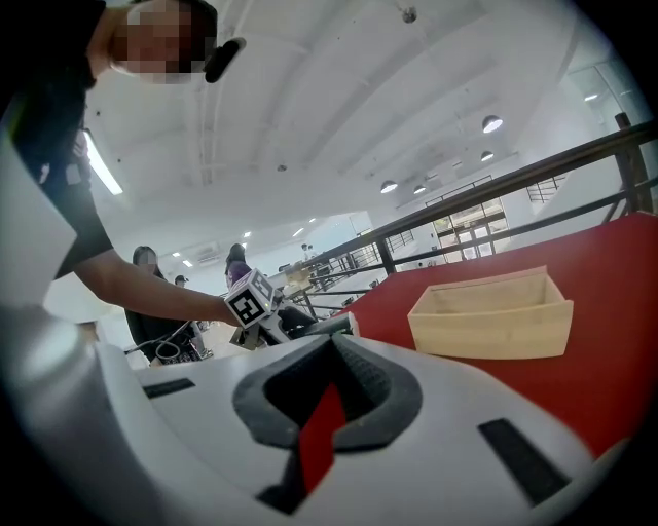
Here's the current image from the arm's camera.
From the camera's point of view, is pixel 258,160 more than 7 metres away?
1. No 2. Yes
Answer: 1. No
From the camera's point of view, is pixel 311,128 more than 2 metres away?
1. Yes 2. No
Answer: 1. Yes
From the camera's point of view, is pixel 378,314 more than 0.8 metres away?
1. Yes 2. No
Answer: 2. No
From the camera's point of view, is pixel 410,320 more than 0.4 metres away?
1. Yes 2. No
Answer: 2. No
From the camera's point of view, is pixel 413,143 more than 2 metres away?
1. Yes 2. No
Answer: 1. Yes
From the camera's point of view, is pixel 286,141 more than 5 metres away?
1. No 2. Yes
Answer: 1. No
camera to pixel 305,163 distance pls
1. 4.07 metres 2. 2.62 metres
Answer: 1. 4.07 metres
